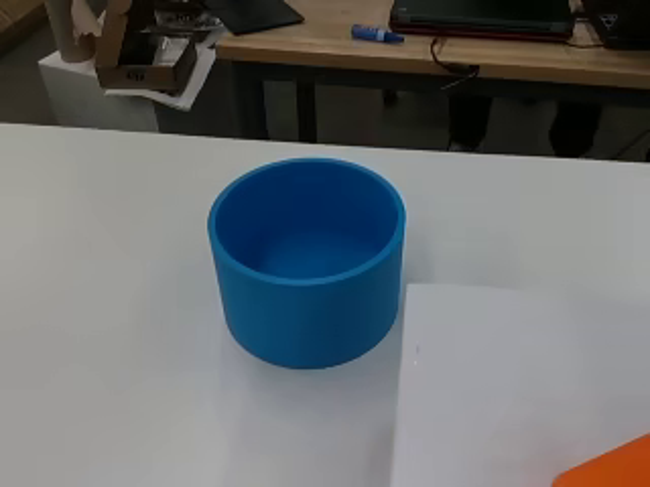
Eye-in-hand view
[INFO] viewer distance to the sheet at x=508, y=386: 11.9 inches
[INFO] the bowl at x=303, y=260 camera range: 23.9 inches
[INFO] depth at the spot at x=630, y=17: 45.8 inches
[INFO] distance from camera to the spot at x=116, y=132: 31.4 inches
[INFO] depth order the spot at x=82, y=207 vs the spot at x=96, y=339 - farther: the spot at x=82, y=207
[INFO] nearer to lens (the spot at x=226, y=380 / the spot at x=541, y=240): the spot at x=226, y=380
